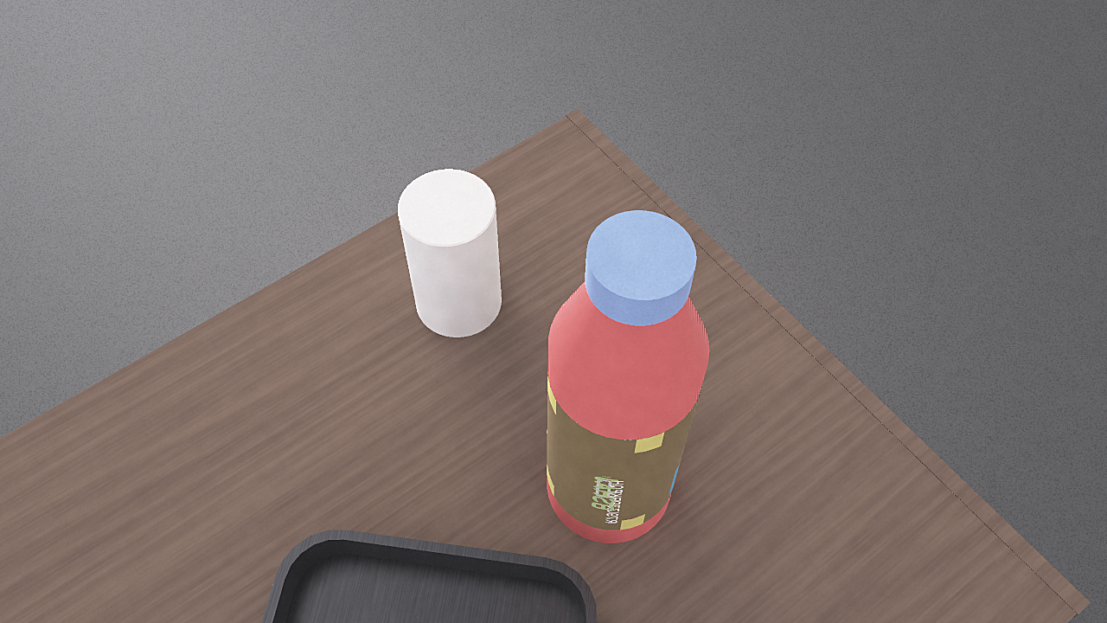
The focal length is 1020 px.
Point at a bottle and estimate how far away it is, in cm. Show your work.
Pixel: (623, 378)
Endpoints: (547, 376), (703, 377)
Size in pixels = sqrt((703 - 547)**2 + (377 - 376)**2) = 156 px
Actual size ~ 4.8 cm
Distance = focal length * actual size / size in pixels = 1020 * 4.8 / 156 = 31.4 cm
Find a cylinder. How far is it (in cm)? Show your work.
Pixel: (451, 251)
Endpoints: (406, 256), (497, 250)
Size in pixels = sqrt((497 - 406)**2 + (256 - 250)**2) = 91 px
Actual size ~ 3.6 cm
Distance = focal length * actual size / size in pixels = 1020 * 3.6 / 91 = 40.4 cm
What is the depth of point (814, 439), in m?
0.426
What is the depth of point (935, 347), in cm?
130.9
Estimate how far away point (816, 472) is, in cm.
41.8
